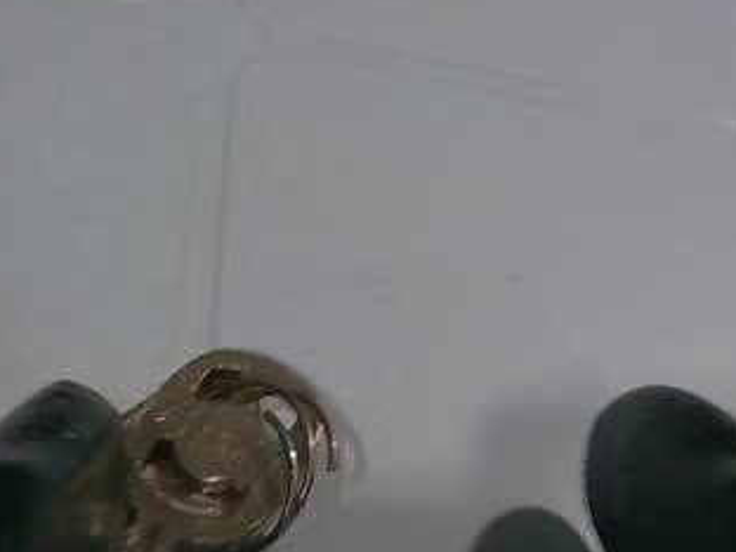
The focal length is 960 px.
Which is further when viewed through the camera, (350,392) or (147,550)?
(350,392)

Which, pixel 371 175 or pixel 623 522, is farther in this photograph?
pixel 371 175

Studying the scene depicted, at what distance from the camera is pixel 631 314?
0.14m

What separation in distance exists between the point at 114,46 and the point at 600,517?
107mm

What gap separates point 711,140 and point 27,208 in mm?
112

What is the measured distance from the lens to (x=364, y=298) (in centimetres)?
13.1

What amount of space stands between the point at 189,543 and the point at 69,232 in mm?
52

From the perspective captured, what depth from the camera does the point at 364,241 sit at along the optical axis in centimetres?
13.8

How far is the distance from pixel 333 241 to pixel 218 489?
46 millimetres

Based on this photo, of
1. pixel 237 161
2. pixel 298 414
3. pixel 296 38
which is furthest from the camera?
pixel 296 38

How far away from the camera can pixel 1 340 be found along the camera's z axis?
0.385ft

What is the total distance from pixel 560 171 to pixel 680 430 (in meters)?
0.07

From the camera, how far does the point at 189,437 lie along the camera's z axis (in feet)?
0.34

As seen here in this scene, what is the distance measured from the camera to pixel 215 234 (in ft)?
0.44

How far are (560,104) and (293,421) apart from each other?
82 mm

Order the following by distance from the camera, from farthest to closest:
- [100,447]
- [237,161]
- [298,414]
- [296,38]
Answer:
[296,38]
[237,161]
[298,414]
[100,447]

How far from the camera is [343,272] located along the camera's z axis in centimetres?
13.4

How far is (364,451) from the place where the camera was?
116 millimetres

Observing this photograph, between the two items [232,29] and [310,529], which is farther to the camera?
[232,29]

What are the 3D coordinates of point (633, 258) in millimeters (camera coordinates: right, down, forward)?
(38, -2, 146)

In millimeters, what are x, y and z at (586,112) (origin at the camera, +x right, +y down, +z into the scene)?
(36, -27, 169)

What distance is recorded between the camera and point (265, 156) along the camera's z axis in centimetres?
14.7

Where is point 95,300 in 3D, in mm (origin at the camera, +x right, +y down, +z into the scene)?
(-36, 3, 124)
